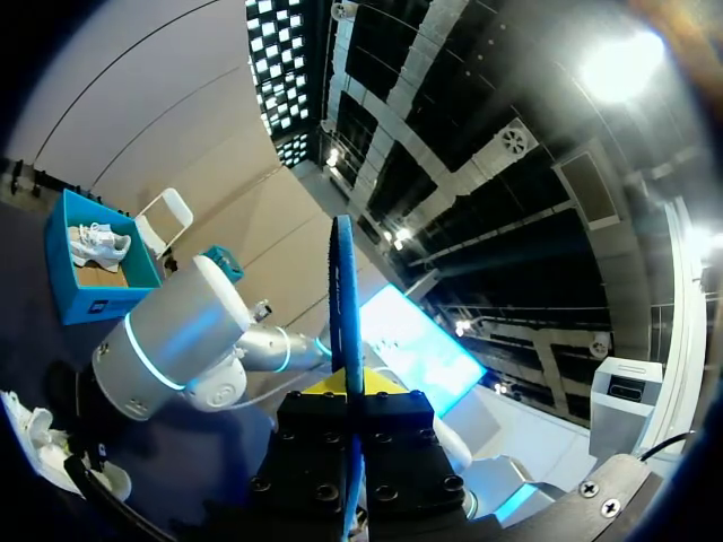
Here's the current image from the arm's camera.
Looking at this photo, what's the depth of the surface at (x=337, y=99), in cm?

525.2

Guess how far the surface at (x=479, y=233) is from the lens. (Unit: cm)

493.7

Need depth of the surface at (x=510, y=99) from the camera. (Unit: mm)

2381

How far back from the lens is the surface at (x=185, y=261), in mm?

2176

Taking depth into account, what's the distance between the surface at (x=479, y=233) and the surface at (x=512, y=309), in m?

2.292

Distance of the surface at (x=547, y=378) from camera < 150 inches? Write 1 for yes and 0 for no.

0

